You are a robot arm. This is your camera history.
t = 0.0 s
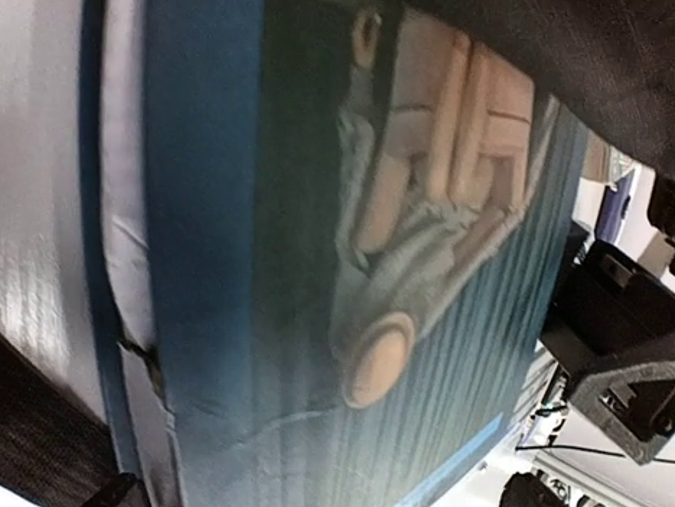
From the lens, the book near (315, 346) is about 9.1 centimetres away.
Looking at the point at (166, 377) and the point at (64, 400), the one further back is the point at (64, 400).
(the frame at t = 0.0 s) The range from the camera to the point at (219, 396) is 7.7 centimetres.
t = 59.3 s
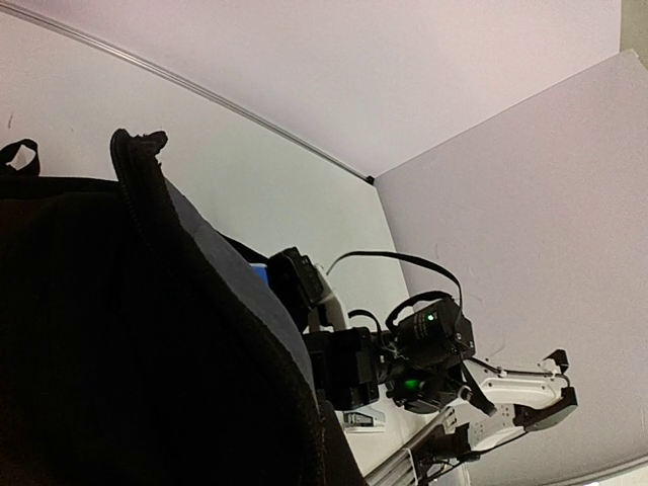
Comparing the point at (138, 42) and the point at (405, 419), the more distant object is the point at (405, 419).
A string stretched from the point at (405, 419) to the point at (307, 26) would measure 81.6 centimetres.
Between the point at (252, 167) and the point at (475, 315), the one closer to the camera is the point at (252, 167).
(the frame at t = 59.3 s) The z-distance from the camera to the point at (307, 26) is 53.2 centimetres.
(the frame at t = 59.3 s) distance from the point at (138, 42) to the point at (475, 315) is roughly 99.3 centimetres
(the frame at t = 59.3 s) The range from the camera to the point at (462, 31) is 58.4 centimetres.
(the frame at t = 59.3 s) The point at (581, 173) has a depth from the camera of 71.6 centimetres.
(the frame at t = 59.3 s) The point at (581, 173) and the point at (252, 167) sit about 82.8 centimetres from each other.
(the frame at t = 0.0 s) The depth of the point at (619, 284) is 22.8 centimetres.
